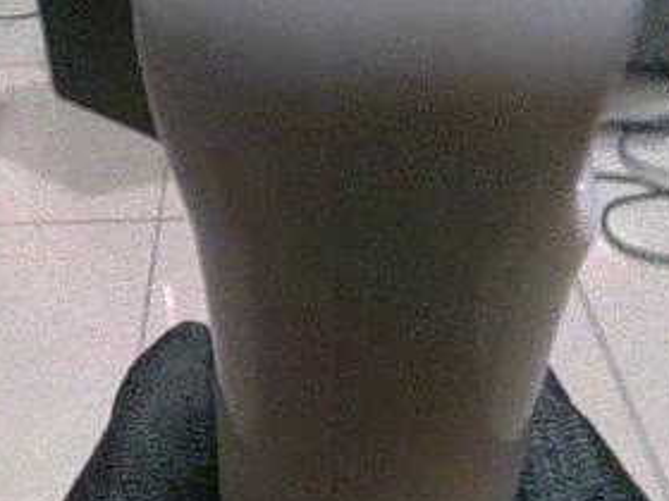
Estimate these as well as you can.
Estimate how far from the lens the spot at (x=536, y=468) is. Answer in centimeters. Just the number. 6.7
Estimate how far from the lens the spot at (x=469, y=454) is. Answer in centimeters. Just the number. 5.5
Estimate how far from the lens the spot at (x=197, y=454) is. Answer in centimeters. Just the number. 6.6
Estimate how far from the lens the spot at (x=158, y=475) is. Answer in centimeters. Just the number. 6.4
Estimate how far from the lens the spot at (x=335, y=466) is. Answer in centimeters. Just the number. 5.5
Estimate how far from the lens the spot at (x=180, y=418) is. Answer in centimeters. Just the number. 6.8
